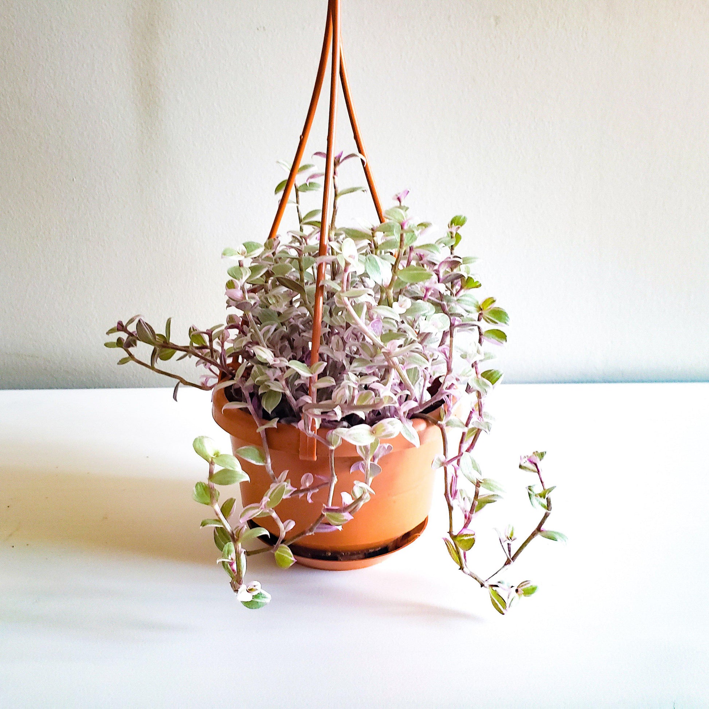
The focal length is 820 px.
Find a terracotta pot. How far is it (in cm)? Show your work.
Position in the image: (371, 519)
Edge pixels: (214, 419), (427, 519)
Apparent span = √((427 − 214)² + (519 − 419)²) = 235 px
Real span ≈ 13.4 cm
Depth = focal length × real span / apparent span = 820 × 13.4 / 235 = 46.8 cm
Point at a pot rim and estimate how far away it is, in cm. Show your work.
Position in the image: (293, 433)
Edge pixels: (214, 418), (439, 435)
Apparent span = √((439 − 214)² + (435 − 418)²) = 226 px
Real span ≈ 12.4 cm
Depth = focal length × real span / apparent span = 820 × 12.4 / 226 = 45.0 cm
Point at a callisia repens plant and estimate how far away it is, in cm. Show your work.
Position in the image: (357, 376)
Edge pixels: (240, 245), (531, 592)
Apparent span = √((531 − 240)² + (592 − 245)²) = 453 px
Real span ≈ 25.4 cm
Depth = focal length × real span / apparent span = 820 × 25.4 / 453 = 46.0 cm
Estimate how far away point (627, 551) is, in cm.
50.5
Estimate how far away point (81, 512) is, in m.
0.537
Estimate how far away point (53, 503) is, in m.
0.547
